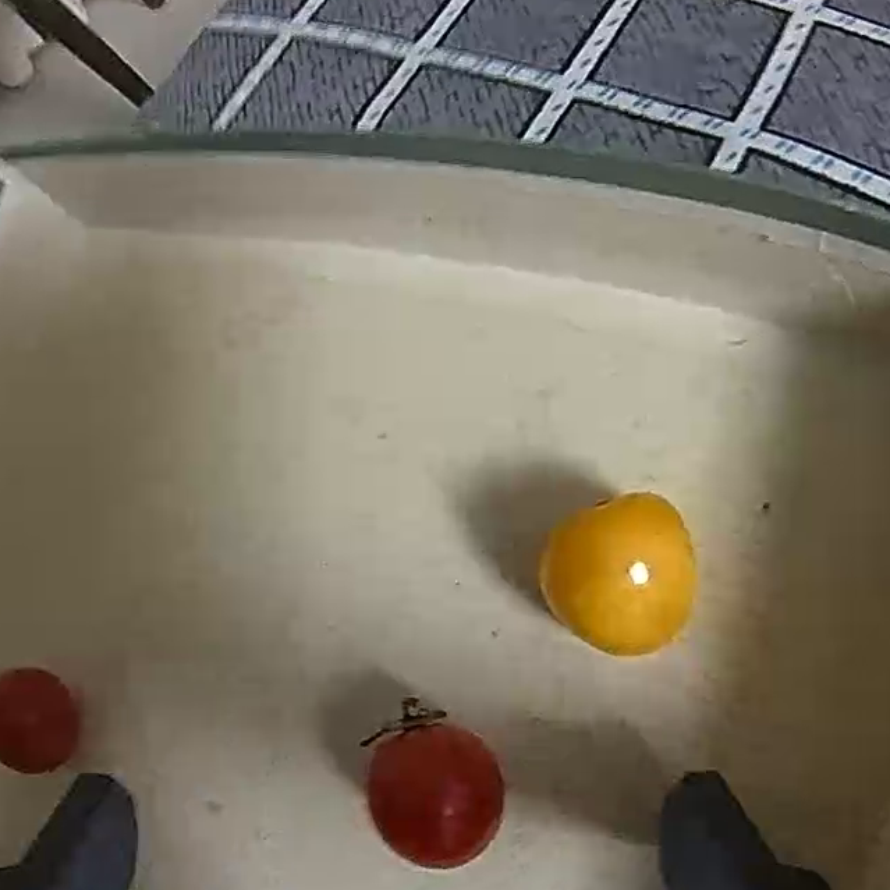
Input: Suppose the stemmed red tomato seen at 435,793 stays put and the orange-yellow fruit seen at 620,573 gets nudged away from it. Seen from the camera, does the orange-yellow fruit seen at 620,573 slide left or right?
Output: right
Input: From the camera's view, which of right or left makes the statement 'the stemmed red tomato seen at 435,793 lies to the ___ of the orange-yellow fruit seen at 620,573' untrue?
Output: right
